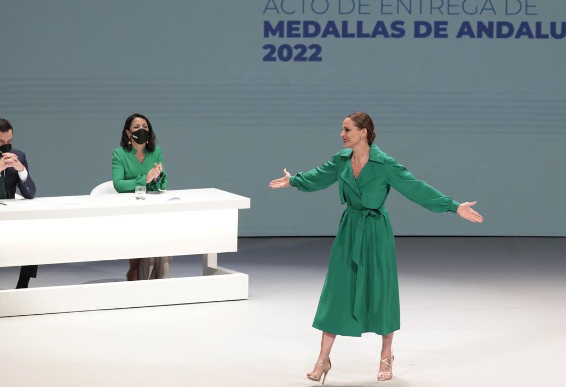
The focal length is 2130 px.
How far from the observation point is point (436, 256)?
1882 centimetres

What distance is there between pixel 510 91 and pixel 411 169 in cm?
121

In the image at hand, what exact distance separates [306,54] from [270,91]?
500mm

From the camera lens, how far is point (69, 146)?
20.1 meters

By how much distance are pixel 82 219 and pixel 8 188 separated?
683 mm

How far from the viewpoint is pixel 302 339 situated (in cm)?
1322

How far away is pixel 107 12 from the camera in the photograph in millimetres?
19789

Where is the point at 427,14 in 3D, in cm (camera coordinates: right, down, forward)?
(137, -169, 2015)

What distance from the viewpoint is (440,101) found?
803 inches

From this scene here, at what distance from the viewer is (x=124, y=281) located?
15.3m

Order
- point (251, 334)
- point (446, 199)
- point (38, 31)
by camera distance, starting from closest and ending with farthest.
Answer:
point (446, 199), point (251, 334), point (38, 31)

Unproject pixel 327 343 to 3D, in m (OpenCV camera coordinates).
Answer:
(0.24, 0.80, 11.33)

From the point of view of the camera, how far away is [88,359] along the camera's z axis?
12133 millimetres

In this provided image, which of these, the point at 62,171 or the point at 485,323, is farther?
the point at 62,171

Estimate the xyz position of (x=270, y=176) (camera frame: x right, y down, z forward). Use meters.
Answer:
(-0.12, -0.16, 20.55)

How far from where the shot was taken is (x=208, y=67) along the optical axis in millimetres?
20097

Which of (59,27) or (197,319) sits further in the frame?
(59,27)

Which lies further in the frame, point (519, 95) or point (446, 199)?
point (519, 95)

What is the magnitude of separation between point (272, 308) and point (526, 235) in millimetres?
6517

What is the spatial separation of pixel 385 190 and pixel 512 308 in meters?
3.83

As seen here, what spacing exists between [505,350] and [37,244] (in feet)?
11.1

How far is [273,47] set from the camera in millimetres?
20093

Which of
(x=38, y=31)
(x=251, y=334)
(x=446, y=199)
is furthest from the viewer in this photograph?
(x=38, y=31)
